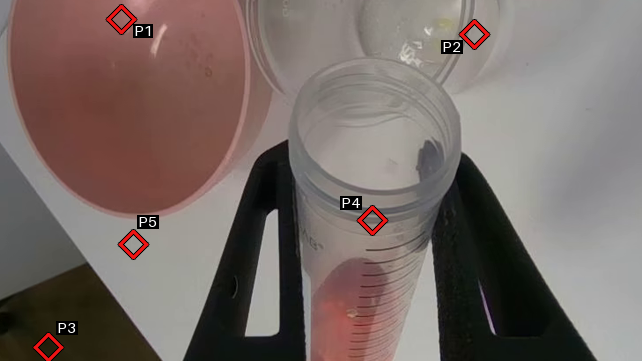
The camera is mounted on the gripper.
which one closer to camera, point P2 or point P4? Point P4
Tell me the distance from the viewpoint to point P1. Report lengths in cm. 33 cm
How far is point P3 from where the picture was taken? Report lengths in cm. 164 cm
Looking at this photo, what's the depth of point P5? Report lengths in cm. 40 cm
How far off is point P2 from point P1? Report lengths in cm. 20 cm
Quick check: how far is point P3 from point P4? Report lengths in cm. 180 cm
